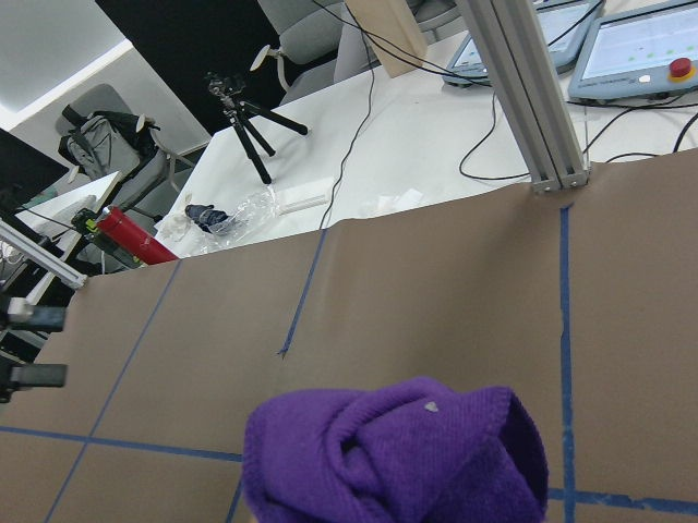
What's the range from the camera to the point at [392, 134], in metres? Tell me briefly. The point at [392, 134] sits 1.154 m from the camera.
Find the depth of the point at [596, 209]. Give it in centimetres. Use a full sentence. Along the camera's viewing axis, the point at [596, 209] is 61.2 cm out.
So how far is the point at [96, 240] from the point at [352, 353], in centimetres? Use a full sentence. The actual distance between the point at [96, 240] and the point at [352, 353] is close to 89.7 cm.
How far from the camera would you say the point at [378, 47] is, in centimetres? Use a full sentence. In this image, the depth of the point at [378, 47] is roughly 125.4 cm.
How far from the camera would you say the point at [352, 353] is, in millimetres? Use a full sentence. Along the camera's viewing axis, the point at [352, 353] is 686 mm out.
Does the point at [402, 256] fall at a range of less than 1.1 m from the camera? yes
